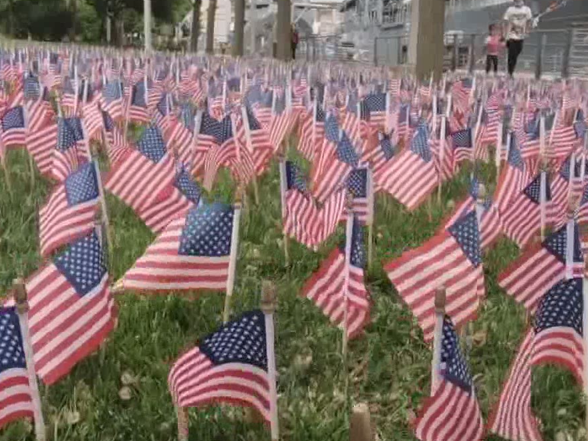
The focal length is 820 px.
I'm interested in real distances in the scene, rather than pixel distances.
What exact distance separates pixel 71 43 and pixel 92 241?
3810 cm

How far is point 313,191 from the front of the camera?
4.70 metres

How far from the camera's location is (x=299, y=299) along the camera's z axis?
374cm

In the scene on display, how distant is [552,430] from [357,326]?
0.73m

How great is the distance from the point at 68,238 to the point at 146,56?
13335 mm

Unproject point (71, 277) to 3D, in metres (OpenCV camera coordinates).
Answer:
(-0.63, 0.16, 2.30)

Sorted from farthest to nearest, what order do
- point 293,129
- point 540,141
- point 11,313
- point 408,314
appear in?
point 293,129
point 540,141
point 408,314
point 11,313

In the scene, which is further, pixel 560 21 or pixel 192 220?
pixel 560 21

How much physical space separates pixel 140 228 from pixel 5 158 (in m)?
1.60

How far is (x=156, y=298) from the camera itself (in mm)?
3548

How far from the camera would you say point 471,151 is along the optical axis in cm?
609

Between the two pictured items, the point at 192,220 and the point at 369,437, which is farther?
the point at 192,220

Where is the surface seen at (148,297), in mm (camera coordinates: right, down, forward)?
(-635, 335, 3542)

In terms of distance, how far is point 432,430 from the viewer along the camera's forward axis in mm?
2101

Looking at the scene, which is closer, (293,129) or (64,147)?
(64,147)

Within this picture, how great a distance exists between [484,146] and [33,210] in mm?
3786

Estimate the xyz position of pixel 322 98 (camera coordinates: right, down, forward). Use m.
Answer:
(0.29, -1.28, 8.66)

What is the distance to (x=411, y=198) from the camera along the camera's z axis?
444 cm

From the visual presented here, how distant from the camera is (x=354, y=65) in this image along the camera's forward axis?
2796 cm

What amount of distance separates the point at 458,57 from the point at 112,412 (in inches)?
1306

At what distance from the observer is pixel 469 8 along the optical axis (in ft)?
167

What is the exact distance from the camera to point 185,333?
3309 millimetres

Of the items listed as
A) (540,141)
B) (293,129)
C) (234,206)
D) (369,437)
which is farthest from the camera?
(293,129)
